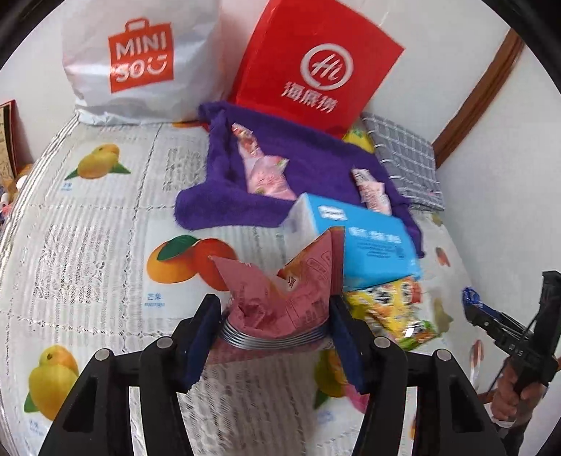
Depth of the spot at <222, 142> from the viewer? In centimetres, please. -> 23.1 cm
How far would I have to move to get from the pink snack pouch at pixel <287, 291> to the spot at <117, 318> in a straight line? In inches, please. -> 5.2 in
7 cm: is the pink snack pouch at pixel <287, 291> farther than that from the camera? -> Yes
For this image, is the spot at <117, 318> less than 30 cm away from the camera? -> Yes
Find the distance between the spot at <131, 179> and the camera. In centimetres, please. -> 20.0 cm
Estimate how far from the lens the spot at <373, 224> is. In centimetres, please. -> 22.3 cm
